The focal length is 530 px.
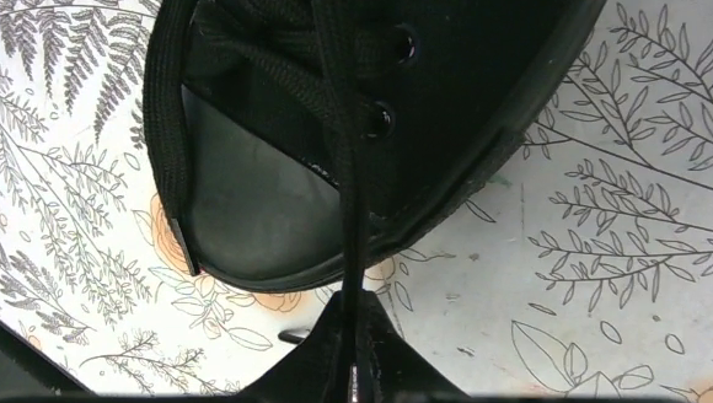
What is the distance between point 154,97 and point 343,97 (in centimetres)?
5.1

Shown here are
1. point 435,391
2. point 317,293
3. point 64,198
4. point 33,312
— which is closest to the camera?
point 435,391

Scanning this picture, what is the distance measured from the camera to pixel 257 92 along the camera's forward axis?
121 mm

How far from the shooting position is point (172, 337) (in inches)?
8.80

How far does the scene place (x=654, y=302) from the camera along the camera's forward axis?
5.42 inches

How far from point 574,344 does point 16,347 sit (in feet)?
0.94

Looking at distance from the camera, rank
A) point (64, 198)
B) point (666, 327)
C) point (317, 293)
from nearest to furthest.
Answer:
point (666, 327)
point (317, 293)
point (64, 198)

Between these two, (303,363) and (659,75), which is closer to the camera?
(303,363)

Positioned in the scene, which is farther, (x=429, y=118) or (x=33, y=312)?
(x=33, y=312)

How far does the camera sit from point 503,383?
0.16m

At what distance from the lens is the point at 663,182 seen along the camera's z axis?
132 mm

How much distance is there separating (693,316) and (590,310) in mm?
25

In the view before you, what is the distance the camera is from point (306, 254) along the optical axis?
13.0 centimetres

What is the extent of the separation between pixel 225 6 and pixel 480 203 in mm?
84

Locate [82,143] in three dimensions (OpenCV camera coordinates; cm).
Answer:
(-11.4, -2.4, 22.2)

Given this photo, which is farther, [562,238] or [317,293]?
[317,293]

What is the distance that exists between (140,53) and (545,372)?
177 millimetres

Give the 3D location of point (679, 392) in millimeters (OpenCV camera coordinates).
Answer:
(87, 52, 139)

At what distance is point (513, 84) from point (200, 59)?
7.0 cm

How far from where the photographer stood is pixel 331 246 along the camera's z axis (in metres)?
0.13

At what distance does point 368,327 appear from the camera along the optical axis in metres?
0.11

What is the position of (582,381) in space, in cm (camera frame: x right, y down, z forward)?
(6.5, 5.2, 15.0)

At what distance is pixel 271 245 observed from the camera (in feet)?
0.43
